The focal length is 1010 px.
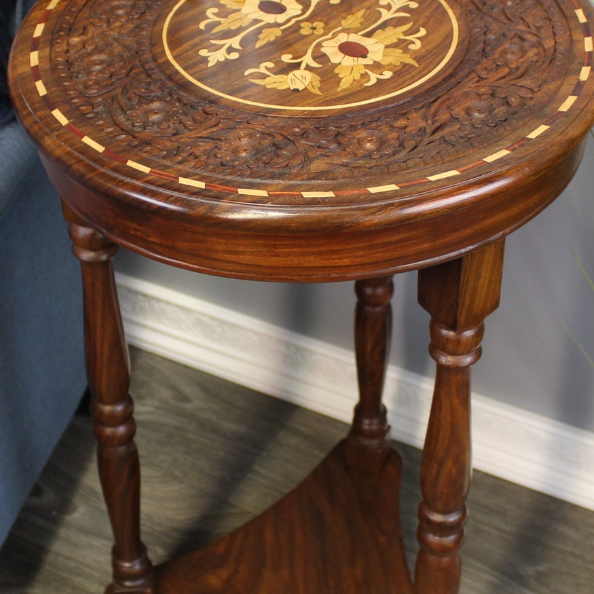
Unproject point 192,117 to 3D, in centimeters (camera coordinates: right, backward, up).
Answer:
(-8, -82, 14)

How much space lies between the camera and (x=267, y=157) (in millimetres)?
767

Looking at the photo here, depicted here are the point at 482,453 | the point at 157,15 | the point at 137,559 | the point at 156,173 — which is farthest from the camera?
the point at 482,453

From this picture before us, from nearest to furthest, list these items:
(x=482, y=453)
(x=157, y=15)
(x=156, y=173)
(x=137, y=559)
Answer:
(x=156, y=173), (x=157, y=15), (x=137, y=559), (x=482, y=453)

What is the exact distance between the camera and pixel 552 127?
2.56 ft

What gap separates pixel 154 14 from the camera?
3.11ft

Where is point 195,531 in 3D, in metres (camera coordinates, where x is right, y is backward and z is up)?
(-0.14, -1.44, -0.33)

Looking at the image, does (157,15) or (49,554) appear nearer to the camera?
(157,15)

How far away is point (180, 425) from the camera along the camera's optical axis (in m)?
1.59

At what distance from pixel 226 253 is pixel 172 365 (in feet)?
3.14

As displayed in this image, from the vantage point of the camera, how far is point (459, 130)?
79 centimetres

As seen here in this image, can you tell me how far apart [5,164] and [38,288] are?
22 cm

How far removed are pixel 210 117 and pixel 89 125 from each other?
0.10 m

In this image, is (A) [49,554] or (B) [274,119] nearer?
(B) [274,119]

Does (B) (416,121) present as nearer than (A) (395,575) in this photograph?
Yes

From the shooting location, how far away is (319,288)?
1.49m

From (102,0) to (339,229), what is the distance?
0.41 m

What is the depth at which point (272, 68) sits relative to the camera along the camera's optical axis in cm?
87

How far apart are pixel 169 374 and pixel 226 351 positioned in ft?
0.36

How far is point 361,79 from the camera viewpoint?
0.86 meters

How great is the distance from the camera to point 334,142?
0.78 metres

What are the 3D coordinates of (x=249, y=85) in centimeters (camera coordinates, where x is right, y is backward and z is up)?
(-4, -85, 18)

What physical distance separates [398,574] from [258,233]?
0.71 m
